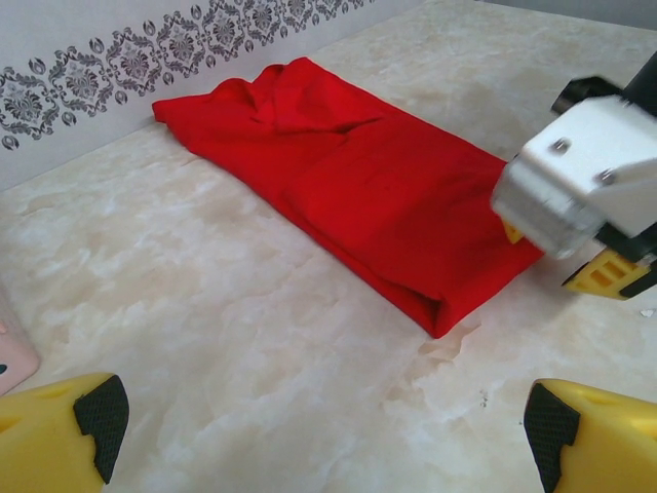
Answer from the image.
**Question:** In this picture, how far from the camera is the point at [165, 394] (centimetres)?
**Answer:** Roughly 24.6 centimetres from the viewpoint.

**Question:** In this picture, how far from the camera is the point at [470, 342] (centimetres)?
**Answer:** Roughly 25.1 centimetres from the viewpoint.

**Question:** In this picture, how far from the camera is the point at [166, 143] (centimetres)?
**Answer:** Roughly 45.4 centimetres from the viewpoint.

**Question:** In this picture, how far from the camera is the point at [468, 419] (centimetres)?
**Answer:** Roughly 21.9 centimetres from the viewpoint.

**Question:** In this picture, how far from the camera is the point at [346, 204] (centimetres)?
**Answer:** Roughly 33.2 centimetres from the viewpoint.

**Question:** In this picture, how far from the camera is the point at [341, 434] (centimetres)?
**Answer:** Roughly 22.0 centimetres from the viewpoint.

